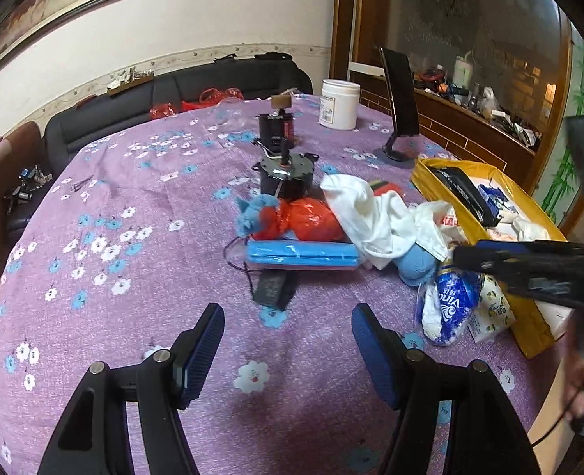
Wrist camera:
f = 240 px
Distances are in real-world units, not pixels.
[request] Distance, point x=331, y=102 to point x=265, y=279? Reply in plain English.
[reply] 428 millimetres
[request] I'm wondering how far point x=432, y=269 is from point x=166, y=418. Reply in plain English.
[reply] It comes to 203 millimetres.
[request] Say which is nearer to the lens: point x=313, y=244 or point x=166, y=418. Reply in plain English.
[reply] Point x=166, y=418 is closer to the camera.
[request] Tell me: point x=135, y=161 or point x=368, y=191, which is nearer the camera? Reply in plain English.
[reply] It looks like point x=368, y=191 is nearer.
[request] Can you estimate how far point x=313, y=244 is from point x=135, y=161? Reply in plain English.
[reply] Just about 395 millimetres.
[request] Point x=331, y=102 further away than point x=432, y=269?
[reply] Yes
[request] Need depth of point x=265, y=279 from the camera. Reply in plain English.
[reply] Estimated at 183 millimetres.
